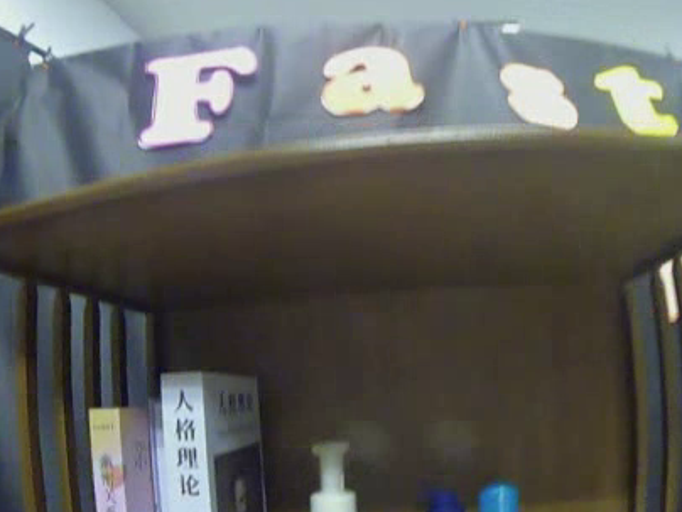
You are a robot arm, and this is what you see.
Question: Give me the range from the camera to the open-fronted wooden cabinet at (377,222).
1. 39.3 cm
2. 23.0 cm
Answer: 1

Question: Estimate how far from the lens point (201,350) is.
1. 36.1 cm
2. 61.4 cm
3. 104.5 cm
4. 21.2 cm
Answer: 2

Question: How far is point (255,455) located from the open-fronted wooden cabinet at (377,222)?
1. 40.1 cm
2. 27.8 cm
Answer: 2

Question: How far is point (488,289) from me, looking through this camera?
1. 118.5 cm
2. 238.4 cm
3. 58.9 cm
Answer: 3

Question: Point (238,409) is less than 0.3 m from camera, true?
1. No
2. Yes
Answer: 1

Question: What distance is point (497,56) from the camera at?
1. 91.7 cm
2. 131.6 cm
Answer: 2

